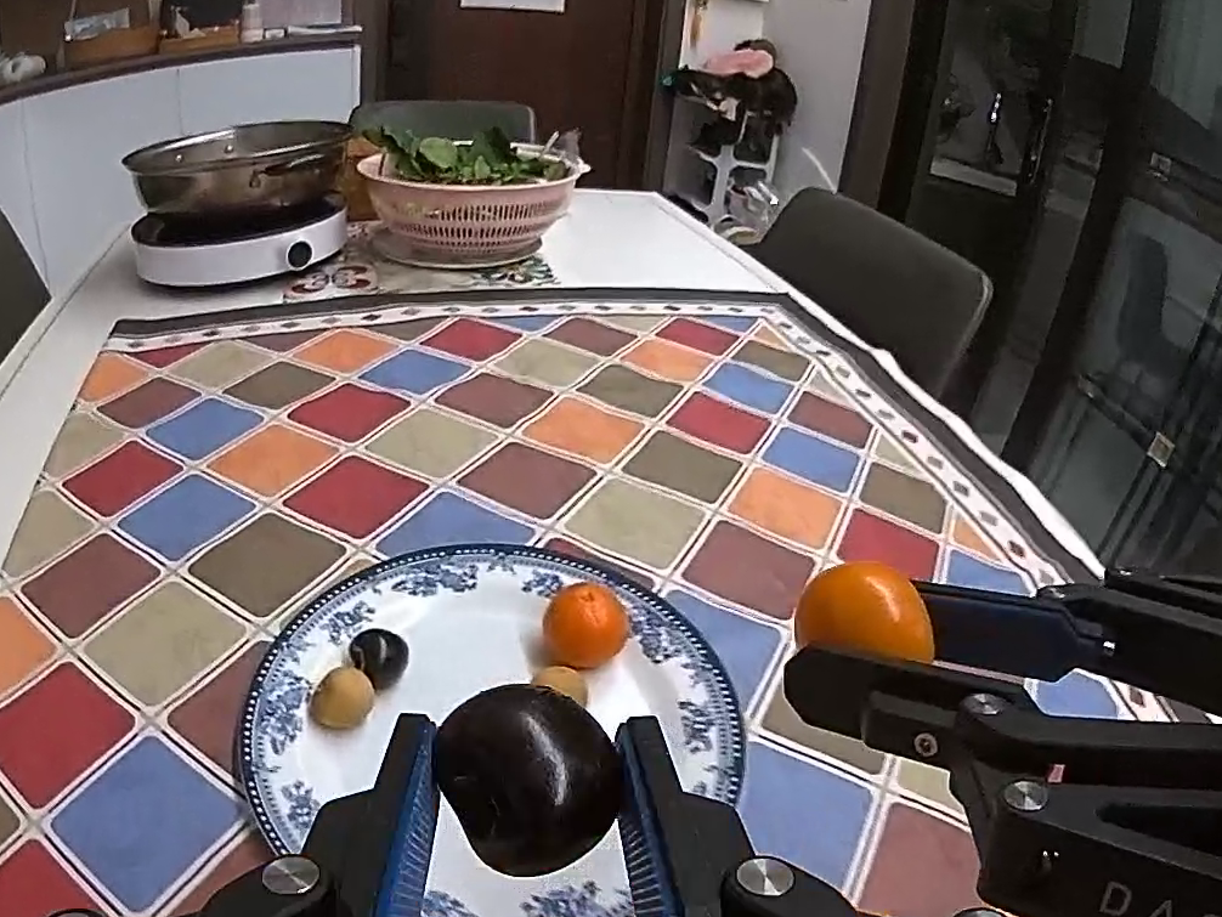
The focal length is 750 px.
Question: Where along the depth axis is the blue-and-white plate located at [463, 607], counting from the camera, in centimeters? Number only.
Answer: 37.1

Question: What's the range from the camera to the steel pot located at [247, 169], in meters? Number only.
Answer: 0.619

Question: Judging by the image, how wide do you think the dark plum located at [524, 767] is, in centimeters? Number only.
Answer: 2.5

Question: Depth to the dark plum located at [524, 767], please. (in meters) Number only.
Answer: 0.102

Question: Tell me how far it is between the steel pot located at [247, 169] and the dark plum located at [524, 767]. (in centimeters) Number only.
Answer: 70.6

